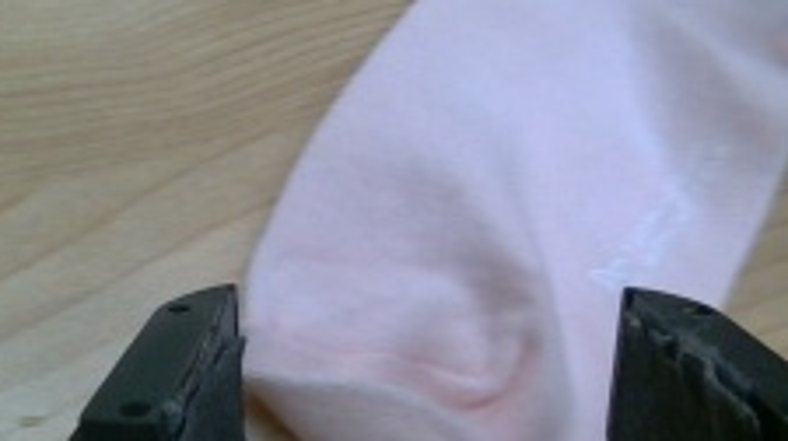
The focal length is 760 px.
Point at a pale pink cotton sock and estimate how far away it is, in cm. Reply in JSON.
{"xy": [551, 148], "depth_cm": 14.6}
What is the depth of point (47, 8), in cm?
13.1
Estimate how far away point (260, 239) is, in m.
0.126
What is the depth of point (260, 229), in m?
0.127
